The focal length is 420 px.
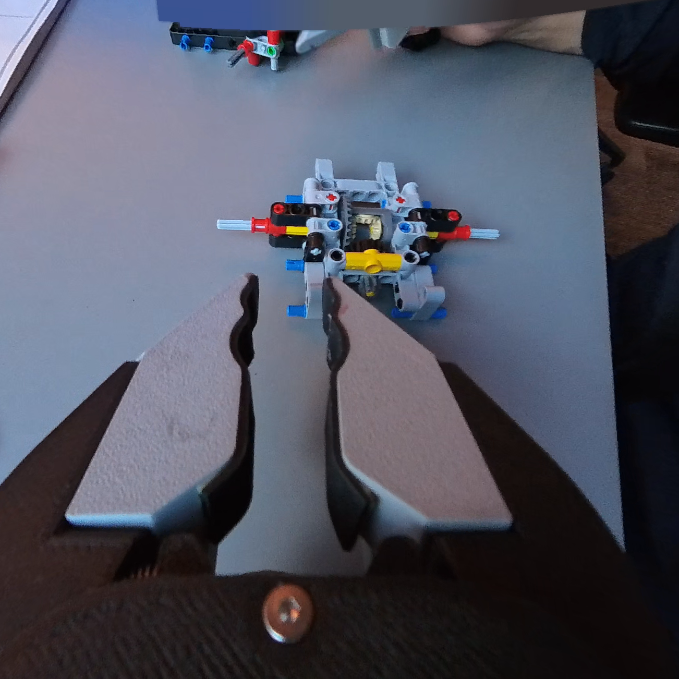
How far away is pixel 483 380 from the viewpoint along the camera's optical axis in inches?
7.50

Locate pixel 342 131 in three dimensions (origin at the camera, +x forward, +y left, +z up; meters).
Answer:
(0.249, 0.000, 0.126)

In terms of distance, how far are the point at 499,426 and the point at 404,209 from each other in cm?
13.7

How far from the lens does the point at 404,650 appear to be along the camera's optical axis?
0.050m

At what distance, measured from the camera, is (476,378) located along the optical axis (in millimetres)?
190

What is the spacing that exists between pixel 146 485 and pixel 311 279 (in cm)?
11.9

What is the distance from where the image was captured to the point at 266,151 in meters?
0.234

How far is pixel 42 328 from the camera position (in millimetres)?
170

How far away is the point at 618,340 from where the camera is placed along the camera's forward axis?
0.726 feet

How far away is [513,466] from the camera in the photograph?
76 millimetres

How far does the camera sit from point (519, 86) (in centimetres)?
28.9

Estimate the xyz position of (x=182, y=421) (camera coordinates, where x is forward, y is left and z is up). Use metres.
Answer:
(0.078, 0.030, -0.015)

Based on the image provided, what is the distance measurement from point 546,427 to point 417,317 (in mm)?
68

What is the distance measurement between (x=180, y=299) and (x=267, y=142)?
0.114m

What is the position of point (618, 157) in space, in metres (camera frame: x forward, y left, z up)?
(1.215, -0.749, 0.501)

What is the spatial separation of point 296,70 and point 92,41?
141 millimetres

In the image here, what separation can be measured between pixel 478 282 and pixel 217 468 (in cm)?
17.5

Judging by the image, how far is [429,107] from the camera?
268 mm
